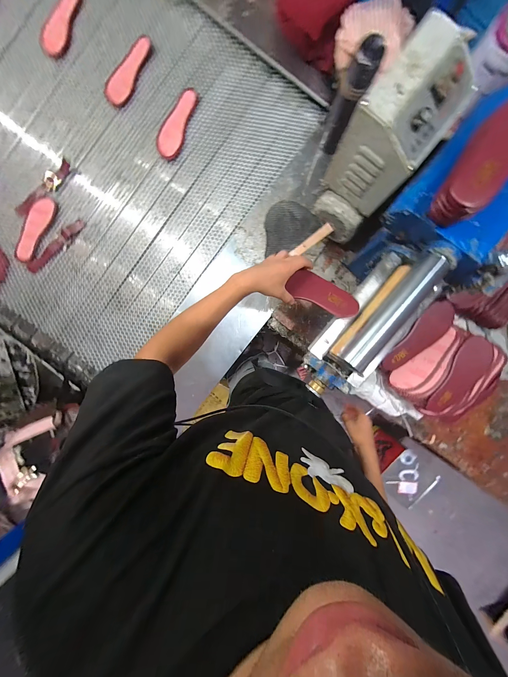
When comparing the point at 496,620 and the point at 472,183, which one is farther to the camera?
the point at 496,620

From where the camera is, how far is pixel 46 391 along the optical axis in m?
0.713

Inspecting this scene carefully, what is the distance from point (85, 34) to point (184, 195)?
0.568 m

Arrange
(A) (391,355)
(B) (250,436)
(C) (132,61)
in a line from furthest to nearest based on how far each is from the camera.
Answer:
(C) (132,61)
(A) (391,355)
(B) (250,436)

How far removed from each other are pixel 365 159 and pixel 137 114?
0.755 metres

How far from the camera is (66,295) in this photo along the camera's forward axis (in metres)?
0.781

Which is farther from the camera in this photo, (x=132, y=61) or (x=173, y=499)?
(x=132, y=61)

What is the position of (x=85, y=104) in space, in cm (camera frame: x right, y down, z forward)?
(-54.7, -75.9, 76.7)

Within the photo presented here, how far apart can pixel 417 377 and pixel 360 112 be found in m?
0.611

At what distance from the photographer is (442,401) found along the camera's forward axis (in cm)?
62.1

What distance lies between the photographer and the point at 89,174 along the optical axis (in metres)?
0.768

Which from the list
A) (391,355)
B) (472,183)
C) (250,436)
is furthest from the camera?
(391,355)

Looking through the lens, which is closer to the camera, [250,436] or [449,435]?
[250,436]

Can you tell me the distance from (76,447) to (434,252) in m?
0.589

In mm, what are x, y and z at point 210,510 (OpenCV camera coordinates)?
(-35, 136, 187)

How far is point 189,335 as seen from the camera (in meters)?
0.404

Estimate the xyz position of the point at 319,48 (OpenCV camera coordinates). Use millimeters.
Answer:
(188, -835, 679)

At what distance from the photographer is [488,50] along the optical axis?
1.844 ft

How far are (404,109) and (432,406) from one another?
25.59 inches

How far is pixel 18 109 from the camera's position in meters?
0.745

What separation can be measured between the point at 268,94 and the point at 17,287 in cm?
102.0

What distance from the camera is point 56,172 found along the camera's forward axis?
76.0 centimetres

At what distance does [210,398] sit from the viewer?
0.970 m
